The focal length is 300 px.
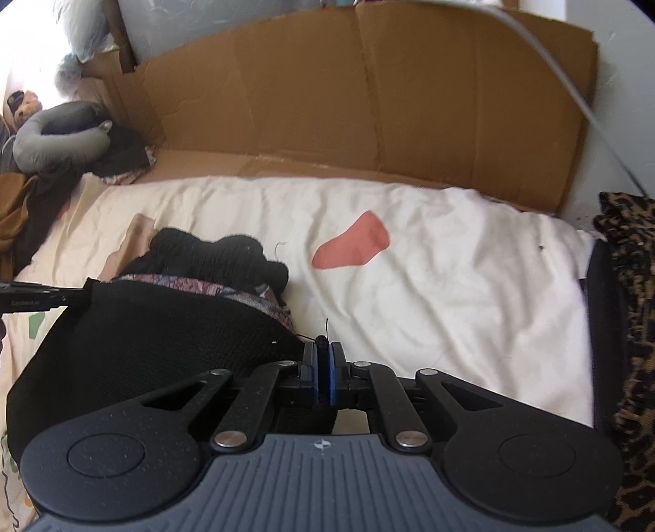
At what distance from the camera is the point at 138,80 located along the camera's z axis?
47.3 cm

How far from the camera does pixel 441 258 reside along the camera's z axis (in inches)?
9.76

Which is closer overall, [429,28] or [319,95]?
[429,28]

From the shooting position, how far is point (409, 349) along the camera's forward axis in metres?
0.20

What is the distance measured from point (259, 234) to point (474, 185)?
247 mm

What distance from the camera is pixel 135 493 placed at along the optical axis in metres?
0.03

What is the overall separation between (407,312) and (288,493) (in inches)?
7.68

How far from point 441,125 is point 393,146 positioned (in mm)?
70

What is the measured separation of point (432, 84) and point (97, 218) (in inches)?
20.56

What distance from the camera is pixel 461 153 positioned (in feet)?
0.98

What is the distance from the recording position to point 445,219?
0.27m

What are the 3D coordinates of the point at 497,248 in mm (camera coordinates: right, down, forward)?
(144, -16, 234)

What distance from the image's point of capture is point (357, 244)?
27.8 cm

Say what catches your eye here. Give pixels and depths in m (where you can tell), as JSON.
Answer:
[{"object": "cardboard wall", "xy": [368, 100], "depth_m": 0.313}, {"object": "grey neck pillow", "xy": [58, 137]}]

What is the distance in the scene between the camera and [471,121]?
0.27 m

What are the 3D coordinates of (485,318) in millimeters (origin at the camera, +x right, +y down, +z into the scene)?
(115, 38, 201)

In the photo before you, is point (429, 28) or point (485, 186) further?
point (485, 186)

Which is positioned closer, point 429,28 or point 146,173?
point 429,28
